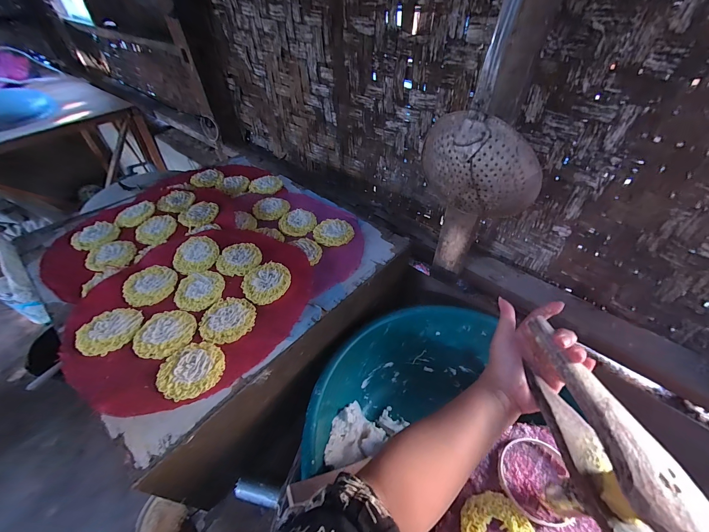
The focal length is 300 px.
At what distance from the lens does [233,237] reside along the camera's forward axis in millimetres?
570

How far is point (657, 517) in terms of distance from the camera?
0.232 m

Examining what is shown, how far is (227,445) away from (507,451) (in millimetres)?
382

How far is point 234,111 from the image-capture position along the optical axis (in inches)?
41.97

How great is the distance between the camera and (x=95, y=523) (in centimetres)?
101.8

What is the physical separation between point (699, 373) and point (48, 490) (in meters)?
1.911

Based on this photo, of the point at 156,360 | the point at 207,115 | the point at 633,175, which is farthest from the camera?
the point at 207,115

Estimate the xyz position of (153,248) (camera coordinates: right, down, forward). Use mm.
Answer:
(-377, -34, 559)

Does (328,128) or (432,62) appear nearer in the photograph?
(432,62)

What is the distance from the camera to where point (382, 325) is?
54.5cm

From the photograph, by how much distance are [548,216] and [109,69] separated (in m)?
2.175

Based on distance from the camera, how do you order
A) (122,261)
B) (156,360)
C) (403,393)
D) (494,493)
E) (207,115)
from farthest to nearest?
(207,115) → (403,393) → (122,261) → (156,360) → (494,493)

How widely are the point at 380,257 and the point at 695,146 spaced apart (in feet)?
1.540

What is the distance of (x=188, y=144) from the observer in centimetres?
132.6

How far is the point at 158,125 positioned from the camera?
4.509 ft

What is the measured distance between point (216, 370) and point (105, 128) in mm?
2600

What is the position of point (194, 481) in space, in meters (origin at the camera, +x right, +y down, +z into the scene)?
(-0.218, 0.292, 0.405)

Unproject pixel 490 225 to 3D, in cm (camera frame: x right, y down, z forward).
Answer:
(31.1, -9.3, 68.4)

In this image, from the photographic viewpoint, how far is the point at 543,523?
34.1cm

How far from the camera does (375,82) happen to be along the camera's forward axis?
64.6cm

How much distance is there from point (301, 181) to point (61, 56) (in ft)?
6.510

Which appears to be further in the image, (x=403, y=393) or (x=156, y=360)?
(x=403, y=393)
